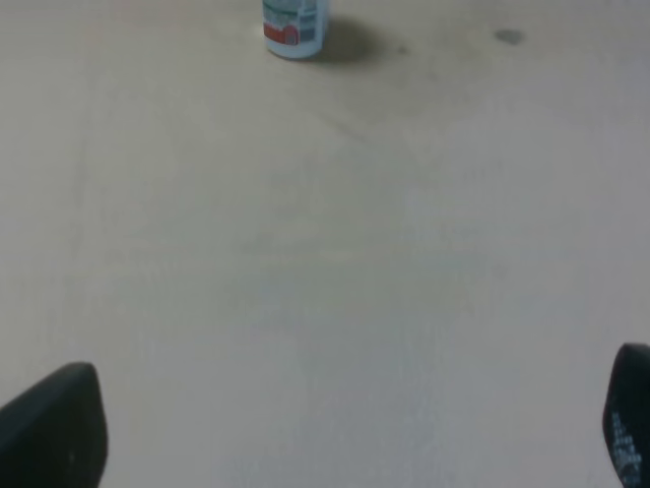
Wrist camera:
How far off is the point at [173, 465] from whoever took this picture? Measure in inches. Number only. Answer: 12.7
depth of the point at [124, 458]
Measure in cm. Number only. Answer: 32.3
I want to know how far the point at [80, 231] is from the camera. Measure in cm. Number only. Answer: 39.6
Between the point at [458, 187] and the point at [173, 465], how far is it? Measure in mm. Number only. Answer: 252
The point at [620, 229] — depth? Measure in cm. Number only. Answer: 41.3
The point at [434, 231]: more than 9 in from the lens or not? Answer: Yes
